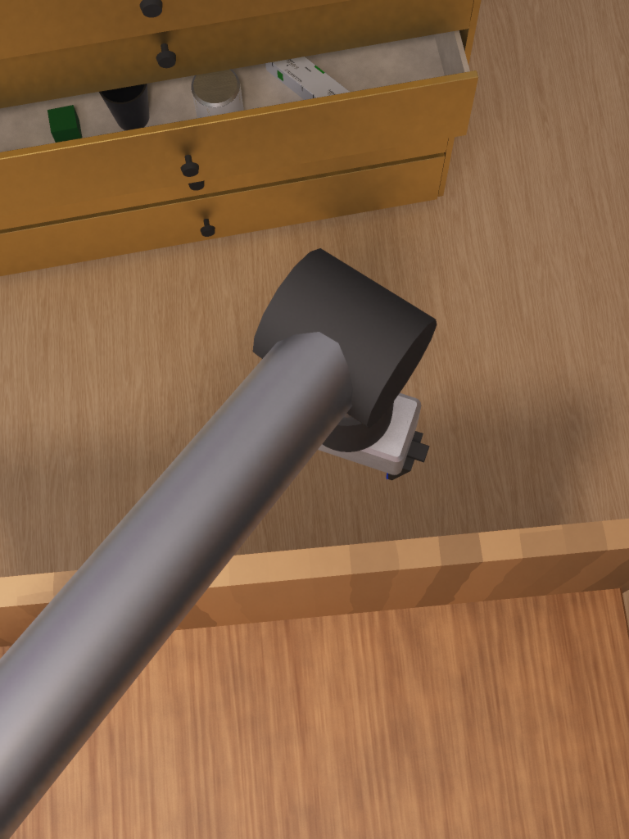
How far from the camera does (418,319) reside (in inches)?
21.44

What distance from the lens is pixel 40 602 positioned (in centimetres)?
72.0

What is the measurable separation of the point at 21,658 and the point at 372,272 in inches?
64.87

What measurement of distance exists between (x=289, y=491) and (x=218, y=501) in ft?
4.676

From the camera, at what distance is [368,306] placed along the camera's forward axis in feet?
1.779

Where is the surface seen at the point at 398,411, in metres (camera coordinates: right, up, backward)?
(0.055, 0.005, -0.710)

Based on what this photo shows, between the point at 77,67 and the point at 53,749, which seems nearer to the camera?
the point at 53,749

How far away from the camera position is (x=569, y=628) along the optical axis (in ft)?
3.012

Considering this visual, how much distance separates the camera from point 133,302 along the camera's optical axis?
6.646 feet

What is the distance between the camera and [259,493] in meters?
0.504

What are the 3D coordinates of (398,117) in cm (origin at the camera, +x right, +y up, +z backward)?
(12.7, 45.6, -163.6)

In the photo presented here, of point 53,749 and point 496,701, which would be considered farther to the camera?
point 496,701

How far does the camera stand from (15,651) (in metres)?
0.453

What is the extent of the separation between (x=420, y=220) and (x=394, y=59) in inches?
14.73

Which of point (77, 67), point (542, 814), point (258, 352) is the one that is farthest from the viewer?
point (77, 67)

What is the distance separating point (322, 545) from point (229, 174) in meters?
0.648

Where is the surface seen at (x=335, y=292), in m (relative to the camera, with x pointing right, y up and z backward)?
(0.010, 0.063, -0.543)

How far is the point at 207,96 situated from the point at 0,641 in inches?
39.13

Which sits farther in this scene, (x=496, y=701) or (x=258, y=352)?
(x=496, y=701)

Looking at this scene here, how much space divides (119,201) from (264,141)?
1.141ft

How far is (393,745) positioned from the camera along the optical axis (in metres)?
0.893

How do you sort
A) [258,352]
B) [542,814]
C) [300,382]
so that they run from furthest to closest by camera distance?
[542,814] > [258,352] > [300,382]

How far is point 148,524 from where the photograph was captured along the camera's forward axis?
0.481 metres
